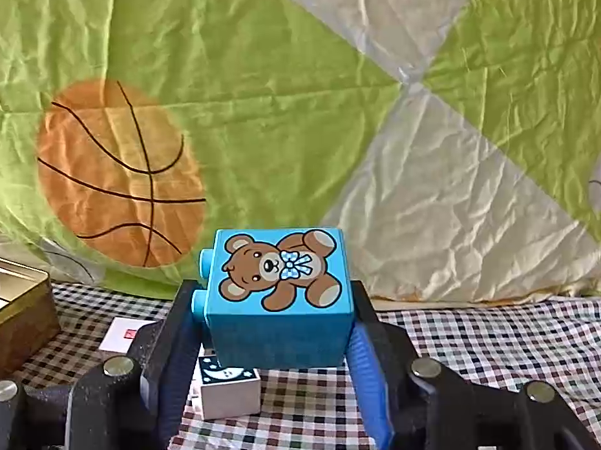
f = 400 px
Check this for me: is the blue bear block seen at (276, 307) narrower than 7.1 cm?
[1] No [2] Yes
[2] Yes
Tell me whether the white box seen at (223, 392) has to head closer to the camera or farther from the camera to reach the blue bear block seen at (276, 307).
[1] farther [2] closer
[2] closer
